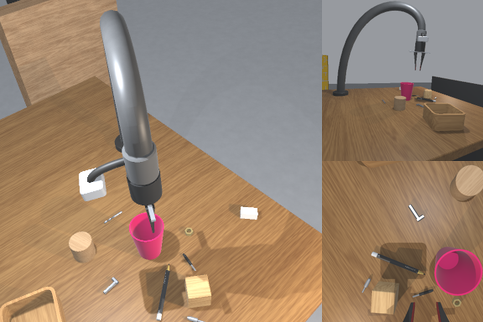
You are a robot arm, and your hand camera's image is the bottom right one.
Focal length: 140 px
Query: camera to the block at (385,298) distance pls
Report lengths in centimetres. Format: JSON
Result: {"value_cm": 31}
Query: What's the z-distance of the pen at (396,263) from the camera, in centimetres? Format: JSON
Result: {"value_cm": 34}
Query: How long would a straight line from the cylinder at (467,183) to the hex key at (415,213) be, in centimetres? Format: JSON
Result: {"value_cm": 13}
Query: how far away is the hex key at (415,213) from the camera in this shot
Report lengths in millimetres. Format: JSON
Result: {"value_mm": 322}
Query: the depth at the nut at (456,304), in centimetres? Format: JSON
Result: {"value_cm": 34}
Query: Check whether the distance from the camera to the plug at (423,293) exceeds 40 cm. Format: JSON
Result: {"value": false}
